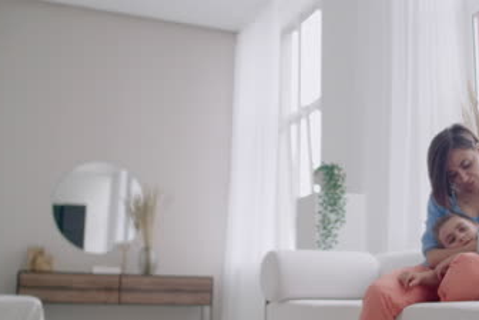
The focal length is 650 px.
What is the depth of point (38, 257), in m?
5.941
